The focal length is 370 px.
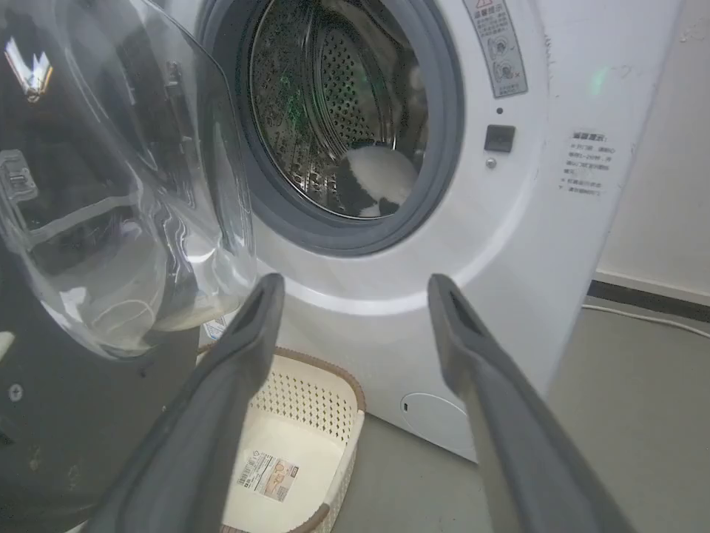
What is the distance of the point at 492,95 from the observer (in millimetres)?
292

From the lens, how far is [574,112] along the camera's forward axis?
256 mm

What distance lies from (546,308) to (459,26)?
0.26 meters

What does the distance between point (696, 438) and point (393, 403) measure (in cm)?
49.2

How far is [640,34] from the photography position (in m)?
0.22

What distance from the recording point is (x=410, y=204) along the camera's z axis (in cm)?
37.6

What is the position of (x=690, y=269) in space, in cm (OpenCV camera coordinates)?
(67.8, 0.7, 72.1)

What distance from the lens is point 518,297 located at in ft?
1.16

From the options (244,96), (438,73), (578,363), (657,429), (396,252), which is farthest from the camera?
(578,363)

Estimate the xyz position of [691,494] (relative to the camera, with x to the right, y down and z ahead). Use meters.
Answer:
(0.480, 0.324, 0.496)

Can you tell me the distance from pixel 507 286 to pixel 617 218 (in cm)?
56.5

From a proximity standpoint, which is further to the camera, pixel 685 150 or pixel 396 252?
pixel 685 150

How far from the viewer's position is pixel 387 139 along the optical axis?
0.75m

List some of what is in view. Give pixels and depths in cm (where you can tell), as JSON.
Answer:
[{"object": "grey rubber ring", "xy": [447, 111]}, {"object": "perforated steel drum", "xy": [333, 96], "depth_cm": 73.3}]

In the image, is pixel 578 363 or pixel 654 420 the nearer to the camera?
pixel 654 420

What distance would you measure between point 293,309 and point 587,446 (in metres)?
0.51

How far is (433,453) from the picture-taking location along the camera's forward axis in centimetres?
56.8

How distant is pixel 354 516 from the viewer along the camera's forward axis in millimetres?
500
